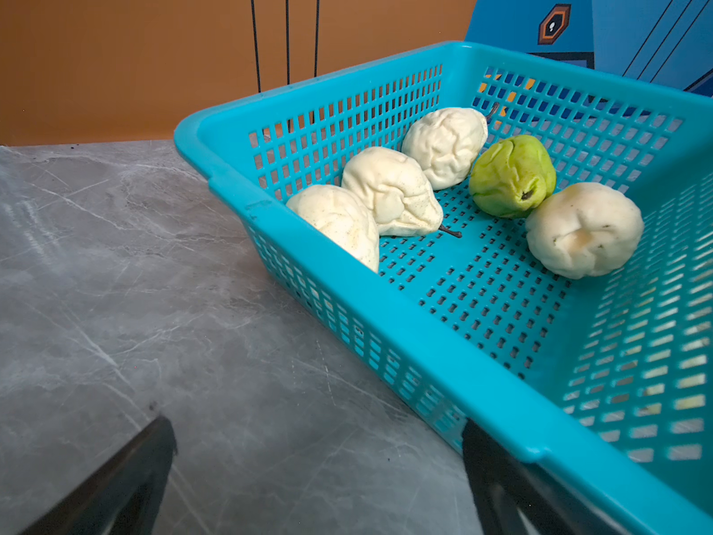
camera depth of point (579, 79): 30.6 cm
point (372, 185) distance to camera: 23.2 cm
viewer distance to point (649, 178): 29.9 cm
